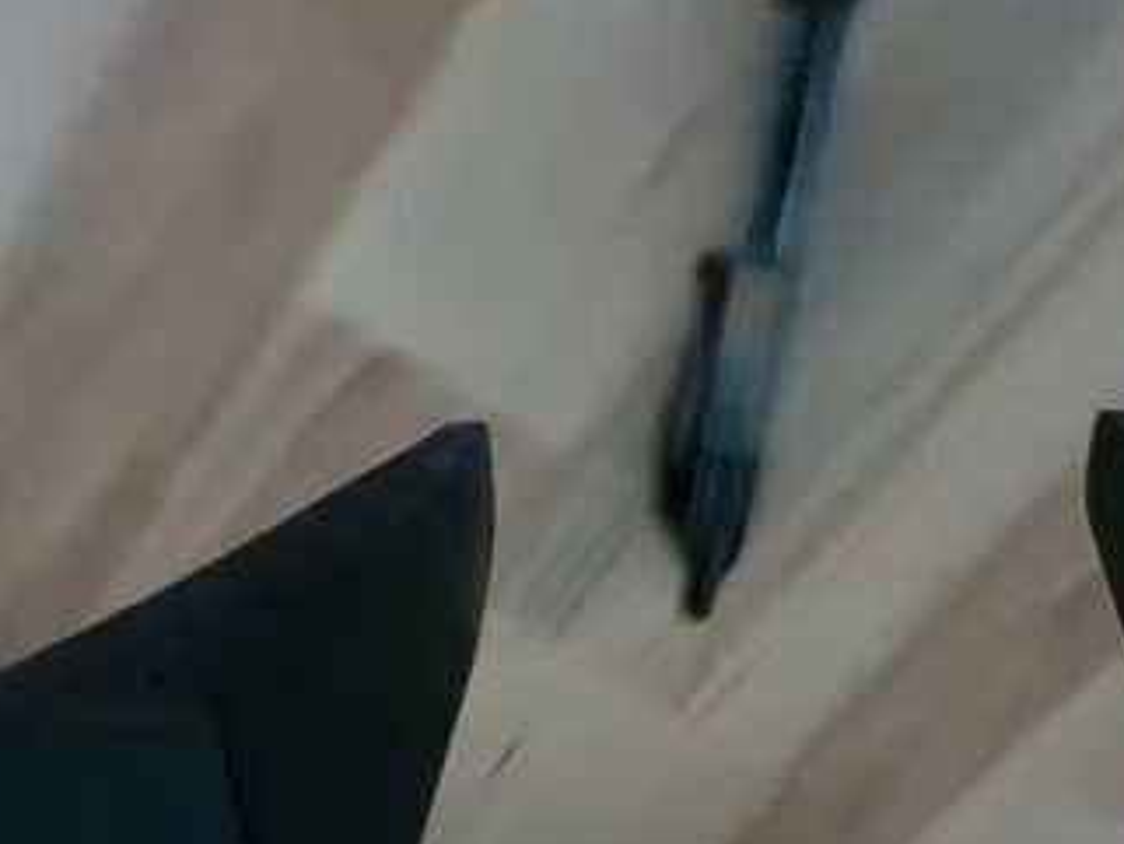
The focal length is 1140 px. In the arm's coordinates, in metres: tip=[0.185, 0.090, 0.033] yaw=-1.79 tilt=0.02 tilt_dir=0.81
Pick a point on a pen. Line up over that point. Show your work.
Pen: at (772, 155)
Spot straight below the gripper: (763, 300)
Offset right in the image ≈ 0.001 m
Offset up in the image ≈ 0.020 m
Image right, in the arm's axes = (cos(yaw), sin(yaw)) = (cos(-1.79), sin(-1.79)) = (-0.217, -0.976)
Image up, in the arm's axes = (-sin(yaw), cos(yaw)) = (0.976, -0.217)
Move = offset right × image right + offset up × image up = 0.001 × (-0.217, -0.976) + 0.020 × (0.976, -0.217) = (0.019, -0.005) m
Goal = tip + move = (0.185, 0.090) + (0.019, -0.005) = (0.204, 0.085) m
Length of the move = √(0.019² + (-0.005)²) = 0.01965 m
Already lined up (within 0.02 m)? 0.01965 < 0.02, so yes
